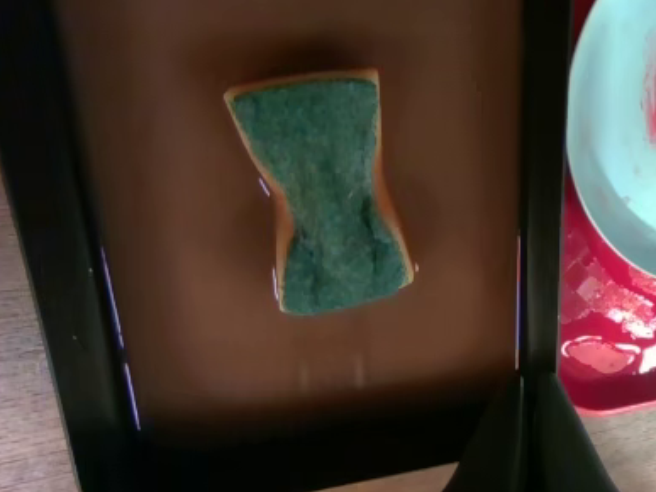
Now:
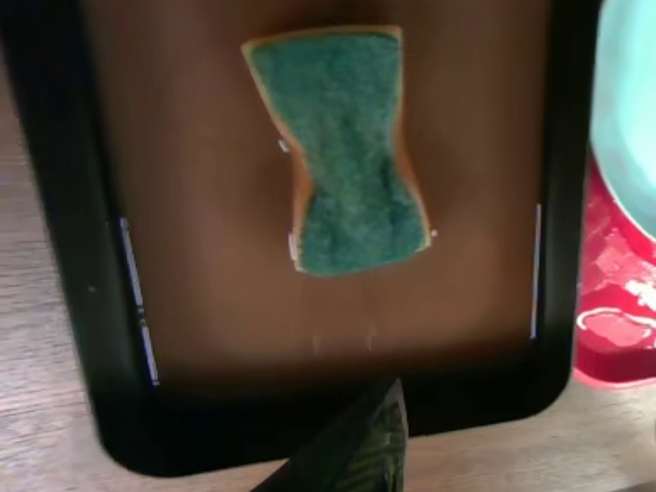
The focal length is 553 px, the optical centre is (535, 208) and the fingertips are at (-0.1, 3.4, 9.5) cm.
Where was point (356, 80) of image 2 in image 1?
[336, 124]
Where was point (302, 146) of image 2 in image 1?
[283, 189]
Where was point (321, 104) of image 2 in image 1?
[301, 148]
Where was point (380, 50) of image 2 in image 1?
[358, 94]
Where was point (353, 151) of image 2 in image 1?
[333, 193]
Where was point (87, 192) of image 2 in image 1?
[70, 234]
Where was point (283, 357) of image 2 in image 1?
[271, 396]
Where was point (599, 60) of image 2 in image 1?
[575, 95]
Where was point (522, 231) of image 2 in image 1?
[504, 263]
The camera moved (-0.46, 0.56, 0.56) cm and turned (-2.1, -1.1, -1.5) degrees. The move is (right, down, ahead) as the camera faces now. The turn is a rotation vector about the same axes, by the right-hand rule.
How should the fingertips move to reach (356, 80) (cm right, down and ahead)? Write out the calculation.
Same point in image 1: (336, 124)
Lens distortion: small
With the camera's turn undone = (336, 124) rotated by (2.1, 1.1, 1.5) degrees = (349, 99)
Parallax in y = 99 - 80 = 19 px
Pixels from centre = 99 - 208 = -109 px
Depth = (focal length * move down - pixels from centre * move ahead) / parallax = (553 * 0.56 - (-109) * 0.56) / 19 = (309.68 - (-61.04)) / 19 = 370.72 / 19 = 19.5 cm
Right of the camera = (x - centre x) * depth / focal length = (356 - 535) * 19.5 / 553 = -6.3 cm
Down from the camera = (y - centre y) * depth / focal length = (80 - 208) * 19.5 / 553 = -4.5 cm
From the fingertips = (right, down, depth) - fingertips = (-6.3, -4.5, 19.5) - (-0.1, 3.4, 9.5) = (-6.2, -7.9, 10.0) cm
Between the fingers? no
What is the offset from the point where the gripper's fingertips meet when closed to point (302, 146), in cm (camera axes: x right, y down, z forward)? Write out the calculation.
Same point in image 1: (283, 189)
Lens distortion: small
With the camera's turn undone = (283, 189) rotated by (2.1, 1.1, 1.5) degrees = (296, 163)
Parallax in y = 163 - 146 = 17 px
Pixels from centre = 163 - 208 = -45 px
Depth = (focal length * move down - pixels from centre * move ahead) / parallax = (553 * 0.56 - (-45) * 0.56) / 17 = (309.68 - (-25.2)) / 17 = 334.88 / 17 = 19.7 cm
Right of the camera = (x - centre x) * depth / focal length = (302 - 535) * 19.7 / 553 = -8.3 cm
Down from the camera = (y - centre y) * depth / focal length = (146 - 208) * 19.7 / 553 = -2.2 cm
From the fingertips = (right, down, depth) - fingertips = (-8.3, -2.2, 19.7) - (-0.1, 3.4, 9.5) = (-8.2, -5.6, 10.2) cm
Between the fingers? no
